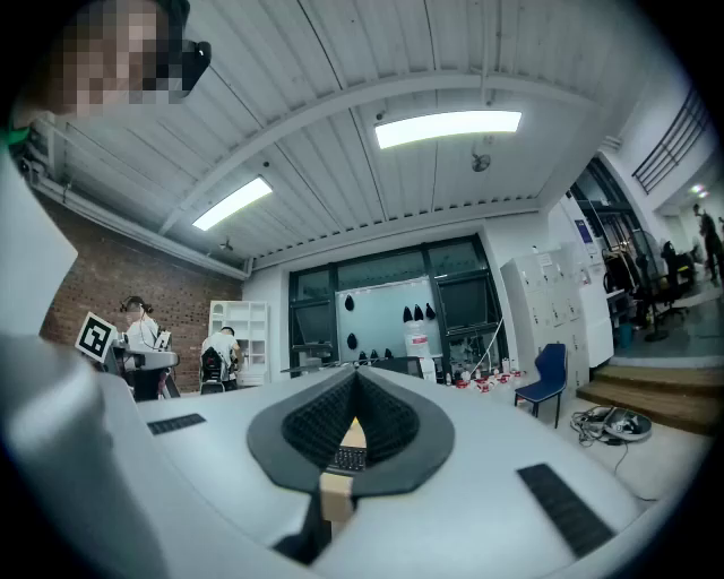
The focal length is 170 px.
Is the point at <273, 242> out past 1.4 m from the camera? yes
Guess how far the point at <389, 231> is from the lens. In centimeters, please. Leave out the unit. 255.8
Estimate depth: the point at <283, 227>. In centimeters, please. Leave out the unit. 246.0
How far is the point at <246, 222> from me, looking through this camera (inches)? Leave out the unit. 85.1
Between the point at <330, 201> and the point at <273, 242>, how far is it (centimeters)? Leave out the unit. 138.2
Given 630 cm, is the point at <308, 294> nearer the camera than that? yes
